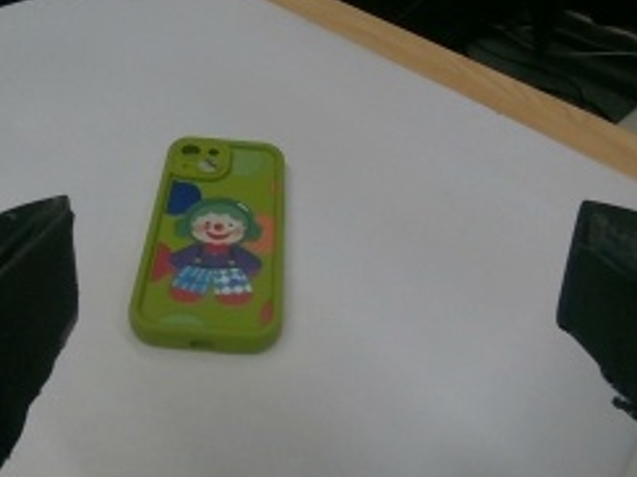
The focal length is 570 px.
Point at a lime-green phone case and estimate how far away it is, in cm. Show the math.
Pixel: (204, 301)
Opposite edges: (147, 245), (280, 245)
Apparent size = 280 - 147 = 133 px
True size: about 7.2 cm
Distance = focal length * true size / apparent size = 570 * 7.2 / 133 = 30.9 cm
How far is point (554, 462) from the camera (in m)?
0.241
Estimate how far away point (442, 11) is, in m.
1.602
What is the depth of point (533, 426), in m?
0.252
